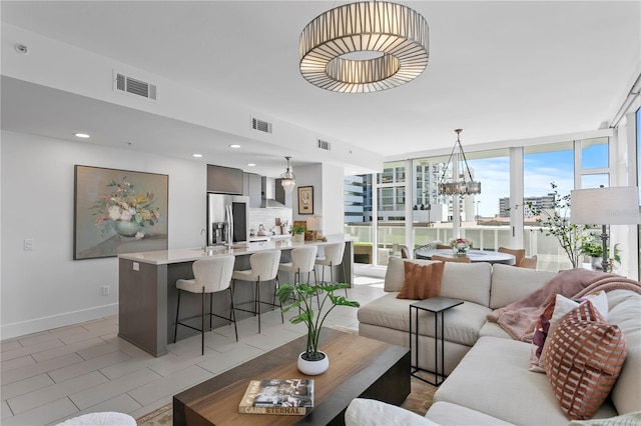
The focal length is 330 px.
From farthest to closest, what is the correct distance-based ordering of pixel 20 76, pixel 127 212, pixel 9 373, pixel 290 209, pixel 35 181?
pixel 290 209 → pixel 127 212 → pixel 35 181 → pixel 9 373 → pixel 20 76

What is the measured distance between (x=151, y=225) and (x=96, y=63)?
111 inches

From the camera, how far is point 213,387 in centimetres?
180

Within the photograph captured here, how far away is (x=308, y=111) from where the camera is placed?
441 centimetres

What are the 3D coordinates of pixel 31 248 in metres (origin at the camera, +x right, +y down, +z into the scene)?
(-3.44, 0.42, 3.98)

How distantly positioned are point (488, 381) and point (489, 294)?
65.3 inches

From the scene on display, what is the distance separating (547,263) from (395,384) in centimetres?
536

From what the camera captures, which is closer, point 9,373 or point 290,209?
point 9,373

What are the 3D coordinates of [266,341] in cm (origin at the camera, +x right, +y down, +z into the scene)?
(-59, 141, 367)

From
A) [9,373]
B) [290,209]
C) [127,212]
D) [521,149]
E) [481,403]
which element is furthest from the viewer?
[290,209]

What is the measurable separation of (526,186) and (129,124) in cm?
643

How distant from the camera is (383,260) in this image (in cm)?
799

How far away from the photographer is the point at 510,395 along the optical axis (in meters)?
1.61

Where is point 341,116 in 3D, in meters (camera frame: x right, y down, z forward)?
(0.29, -1.34, 4.65)

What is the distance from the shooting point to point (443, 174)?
7160mm

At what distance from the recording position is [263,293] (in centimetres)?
486

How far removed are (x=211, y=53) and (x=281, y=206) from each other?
5.33m

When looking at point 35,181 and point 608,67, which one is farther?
point 35,181

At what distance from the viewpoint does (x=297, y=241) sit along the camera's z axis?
530 centimetres

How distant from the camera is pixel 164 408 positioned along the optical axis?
2348 mm

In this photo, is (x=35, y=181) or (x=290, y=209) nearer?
(x=35, y=181)

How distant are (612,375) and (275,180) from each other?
24.1 feet

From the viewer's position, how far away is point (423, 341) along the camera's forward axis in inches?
113
